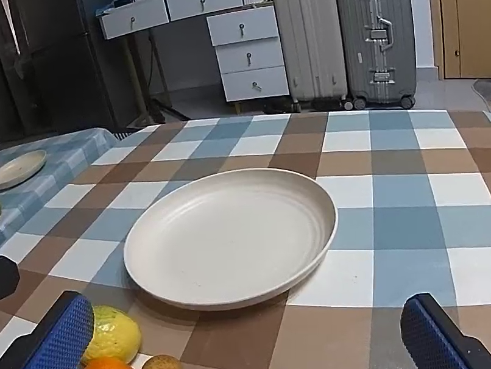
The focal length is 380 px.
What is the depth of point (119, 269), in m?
0.36
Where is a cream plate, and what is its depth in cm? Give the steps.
Pixel: (234, 238)
Edges: (126, 268), (335, 211)
Apparent size = √((335 - 126)² + (268 - 211)²) = 217 px
True size ≈ 20.0 cm
Distance from the camera = focal length × true size / apparent size = 380 × 20.0 / 217 = 35.0 cm
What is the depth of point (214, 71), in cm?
257.6
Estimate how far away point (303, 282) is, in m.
0.30
